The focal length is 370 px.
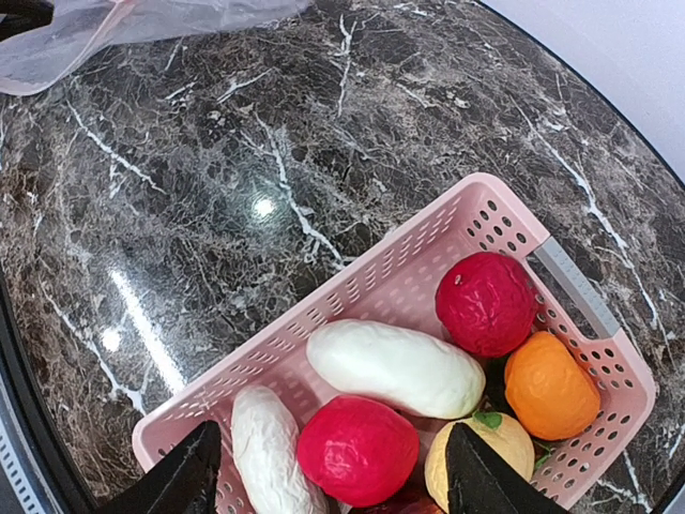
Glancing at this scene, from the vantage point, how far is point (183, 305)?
299 mm

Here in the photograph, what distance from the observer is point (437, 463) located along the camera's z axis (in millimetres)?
199

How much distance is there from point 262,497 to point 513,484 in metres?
0.20

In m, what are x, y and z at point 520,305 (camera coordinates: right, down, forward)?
(0.118, 0.030, 0.208)

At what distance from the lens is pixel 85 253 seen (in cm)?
32.3

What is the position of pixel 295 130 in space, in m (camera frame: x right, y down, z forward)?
(-0.036, -0.124, 0.341)

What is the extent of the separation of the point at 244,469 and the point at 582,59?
1.843 feet

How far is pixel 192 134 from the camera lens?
0.35m

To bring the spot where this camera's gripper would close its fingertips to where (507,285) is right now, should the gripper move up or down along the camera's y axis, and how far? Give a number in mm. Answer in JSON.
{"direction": "up", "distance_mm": 35}

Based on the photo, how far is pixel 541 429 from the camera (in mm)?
197

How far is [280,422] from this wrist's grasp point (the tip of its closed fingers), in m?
0.15

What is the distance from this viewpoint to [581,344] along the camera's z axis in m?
0.22

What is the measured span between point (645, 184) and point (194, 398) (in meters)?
0.47

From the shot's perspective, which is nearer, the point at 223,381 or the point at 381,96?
the point at 223,381

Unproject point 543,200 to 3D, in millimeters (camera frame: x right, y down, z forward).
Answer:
(196, -53, 301)

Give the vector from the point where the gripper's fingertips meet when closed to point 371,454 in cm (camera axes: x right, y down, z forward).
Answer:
(2.2, 6.0, 9.4)

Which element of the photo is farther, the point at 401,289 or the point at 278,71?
the point at 278,71

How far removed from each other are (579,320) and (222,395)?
0.26m

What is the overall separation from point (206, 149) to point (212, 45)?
167mm

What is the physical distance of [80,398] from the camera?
0.28m

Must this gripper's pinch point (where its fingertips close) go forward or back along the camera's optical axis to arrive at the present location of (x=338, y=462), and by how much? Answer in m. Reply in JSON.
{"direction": "forward", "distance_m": 0.095}

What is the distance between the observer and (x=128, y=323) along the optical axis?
298 mm

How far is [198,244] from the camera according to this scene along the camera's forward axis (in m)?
0.31

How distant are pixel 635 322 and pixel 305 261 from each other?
0.32 m

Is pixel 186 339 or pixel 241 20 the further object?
pixel 241 20

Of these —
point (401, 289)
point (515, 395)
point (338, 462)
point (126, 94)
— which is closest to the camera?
point (338, 462)

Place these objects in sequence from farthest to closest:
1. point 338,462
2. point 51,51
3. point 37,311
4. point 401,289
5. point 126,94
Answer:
point 51,51
point 126,94
point 37,311
point 401,289
point 338,462
